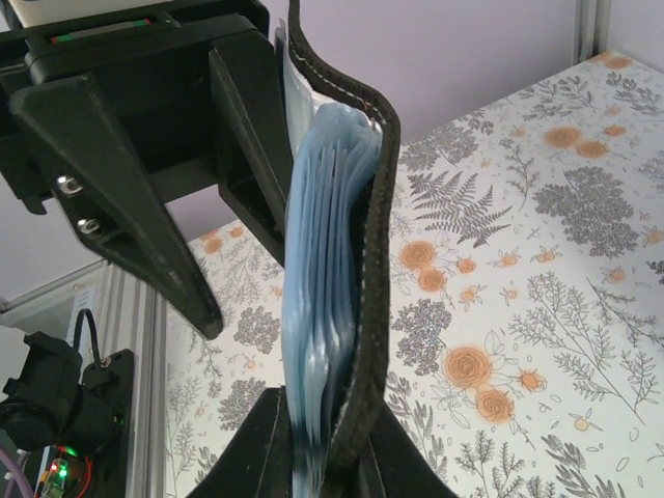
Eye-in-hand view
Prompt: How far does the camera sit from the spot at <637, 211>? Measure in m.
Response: I'd estimate 0.455 m.

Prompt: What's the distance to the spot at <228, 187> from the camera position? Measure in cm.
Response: It's roughly 17.0 cm from the lens.

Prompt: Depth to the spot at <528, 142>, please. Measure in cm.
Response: Maybe 56.8 cm.

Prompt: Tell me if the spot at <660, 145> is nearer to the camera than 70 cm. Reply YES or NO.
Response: YES

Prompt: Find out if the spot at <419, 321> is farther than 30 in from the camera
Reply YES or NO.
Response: NO

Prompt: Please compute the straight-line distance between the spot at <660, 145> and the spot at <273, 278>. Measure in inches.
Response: Around 18.3 in.

